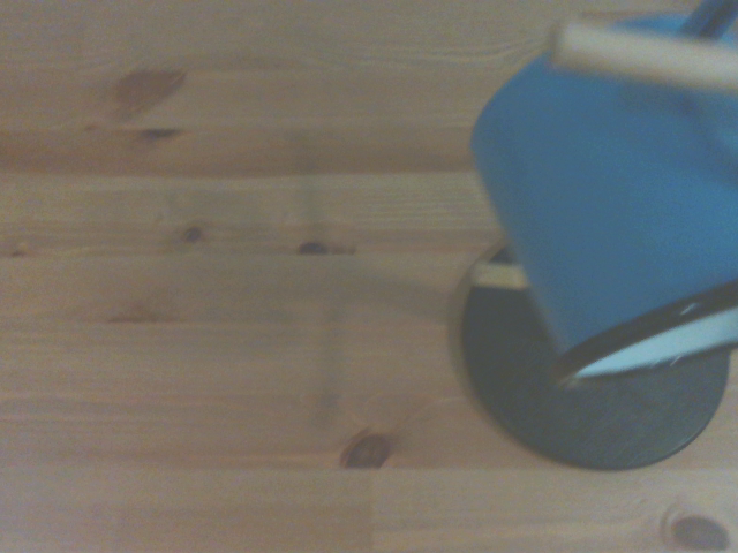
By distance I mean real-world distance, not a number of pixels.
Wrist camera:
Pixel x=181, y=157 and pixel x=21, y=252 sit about 12.0 centimeters from each other.
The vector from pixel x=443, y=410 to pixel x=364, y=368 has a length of 5.4 centimeters.
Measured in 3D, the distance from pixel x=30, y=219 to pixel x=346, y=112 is 22.2 centimeters.
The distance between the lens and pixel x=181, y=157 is 47.5 centimeters.
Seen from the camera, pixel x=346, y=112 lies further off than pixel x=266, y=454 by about 6.6 centimeters.
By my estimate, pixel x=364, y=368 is 43.0 centimeters from the camera.
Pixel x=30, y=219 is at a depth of 46.4 centimeters.
